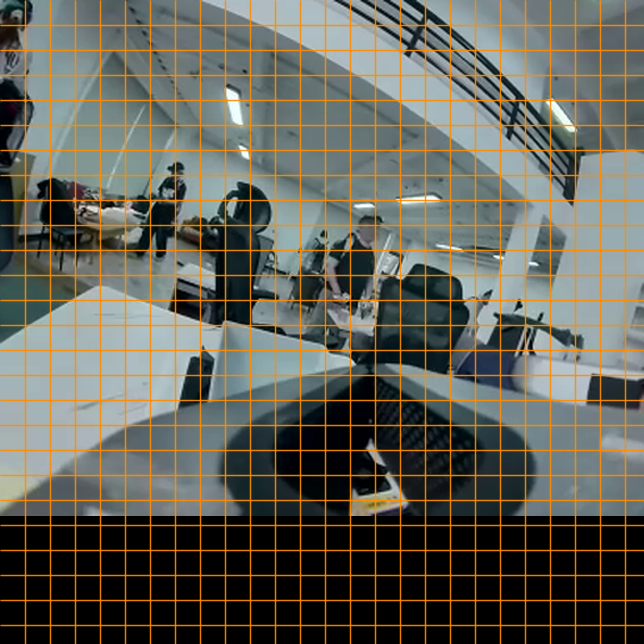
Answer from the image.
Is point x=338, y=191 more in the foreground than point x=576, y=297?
no
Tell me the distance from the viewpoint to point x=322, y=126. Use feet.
~10.6 ft
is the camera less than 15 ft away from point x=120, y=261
yes
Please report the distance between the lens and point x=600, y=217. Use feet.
~7.1 ft
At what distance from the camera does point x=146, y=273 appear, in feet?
~10.0 ft
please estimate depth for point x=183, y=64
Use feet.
~9.4 ft
